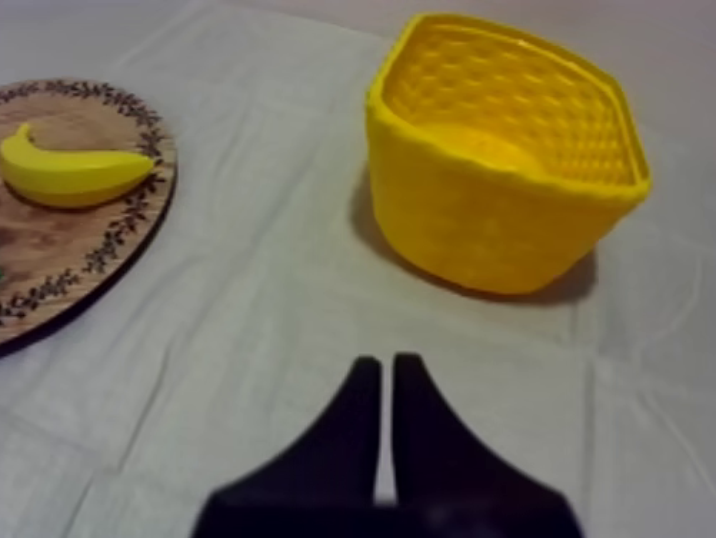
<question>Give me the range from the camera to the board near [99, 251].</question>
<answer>32 cm</answer>
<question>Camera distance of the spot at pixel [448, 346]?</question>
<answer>32 cm</answer>
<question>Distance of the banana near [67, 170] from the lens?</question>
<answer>33 cm</answer>
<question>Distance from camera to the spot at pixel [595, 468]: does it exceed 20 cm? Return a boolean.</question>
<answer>true</answer>
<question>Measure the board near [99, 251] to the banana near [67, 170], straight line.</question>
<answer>6 cm</answer>
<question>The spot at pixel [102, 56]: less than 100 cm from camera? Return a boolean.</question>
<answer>true</answer>
